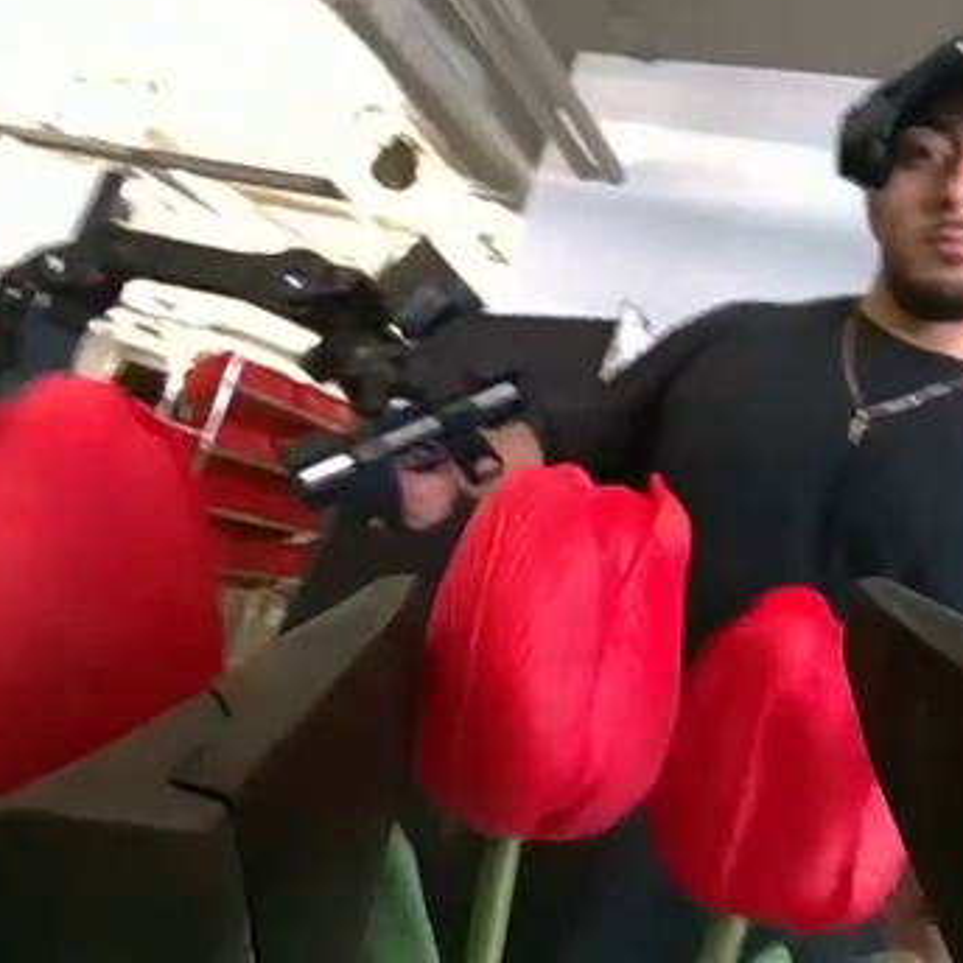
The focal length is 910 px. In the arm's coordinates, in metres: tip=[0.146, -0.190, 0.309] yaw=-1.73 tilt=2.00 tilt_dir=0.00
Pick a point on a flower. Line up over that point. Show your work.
Flower: at (552, 631)
Where the gripper would land: (640, 645)
Offset right in the image ≈ -0.011 m
Offset up in the image ≈ -0.005 m
Image right, in the arm's axes = (cos(yaw), sin(yaw)) = (cos(-1.73), sin(-1.73)) = (-0.159, -0.987)
Image up, in the arm's axes = (-sin(yaw), cos(yaw)) = (0.987, -0.159)
Move = offset right × image right + offset up × image up = -0.011 × (-0.159, -0.987) + (-0.005) × (0.987, -0.159) = (-0.003, 0.012) m
New position = tip + move = (0.146, -0.190) + (-0.003, 0.012) = (0.143, -0.178) m
Distance to move = √((-0.003)² + 0.012²) = 0.012 m
Already lined up (within 0.02 m)? 0.012 < 0.02, so yes
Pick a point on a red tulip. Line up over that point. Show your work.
Red tulip: at (771, 821)
Where the gripper would land: (640, 645)
Offset right in the image ≈ 0.023 m
Offset up in the image ≈ 0.012 m, ignoring height (the point only appears below the landing spot because of the viewpoint)
Image right, in the arm's axes = (cos(yaw), sin(yaw)) = (cos(-1.73), sin(-1.73)) = (-0.159, -0.987)
Image up, in the arm's axes = (-sin(yaw), cos(yaw)) = (0.987, -0.159)
Move = offset right × image right + offset up × image up = 0.023 × (-0.159, -0.987) + 0.012 × (0.987, -0.159) = (0.008, -0.025) m
New position = tip + move = (0.146, -0.190) + (0.008, -0.025) = (0.154, -0.215) m
Distance to move = √(0.008² + (-0.025)²) = 0.026 m
Already lined up (within 0.02 m)? 0.026 ≥ 0.02, so no
